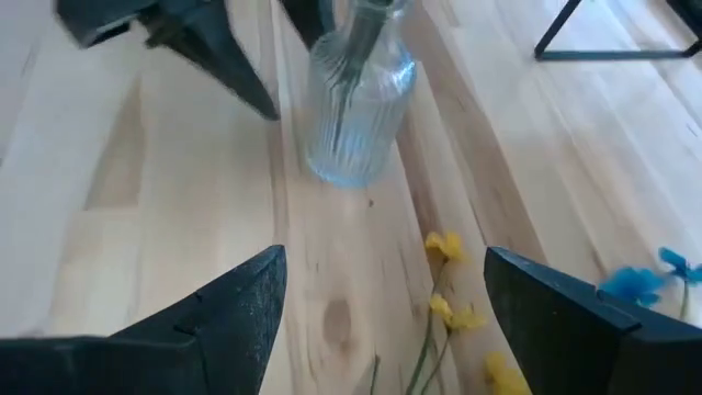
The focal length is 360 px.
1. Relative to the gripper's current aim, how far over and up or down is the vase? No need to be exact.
Left by 1 cm; up by 5 cm
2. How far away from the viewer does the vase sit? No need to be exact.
18 cm
